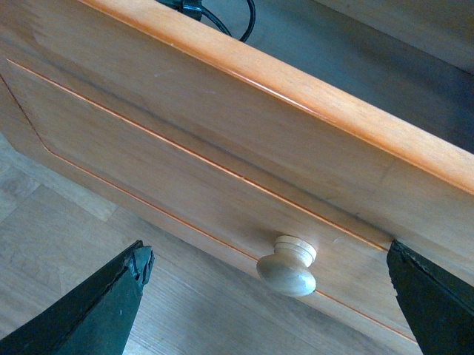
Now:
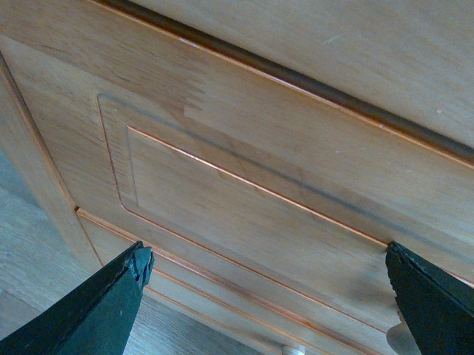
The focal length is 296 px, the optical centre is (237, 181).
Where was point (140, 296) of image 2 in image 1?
on the gripper
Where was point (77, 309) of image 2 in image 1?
on the gripper
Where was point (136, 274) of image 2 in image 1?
on the gripper
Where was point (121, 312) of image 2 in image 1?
on the gripper
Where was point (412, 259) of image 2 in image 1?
on the gripper
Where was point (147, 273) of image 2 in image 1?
on the gripper
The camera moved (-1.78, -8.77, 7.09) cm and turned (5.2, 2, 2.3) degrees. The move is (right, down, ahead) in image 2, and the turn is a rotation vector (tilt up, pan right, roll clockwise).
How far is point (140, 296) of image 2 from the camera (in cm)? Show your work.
In image 1: it moves with the camera, so can't triangulate
Estimated depth ≈ 9.4 cm
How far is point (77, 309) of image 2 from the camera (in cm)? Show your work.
In image 1: it moves with the camera, so can't triangulate
Estimated depth ≈ 6.7 cm
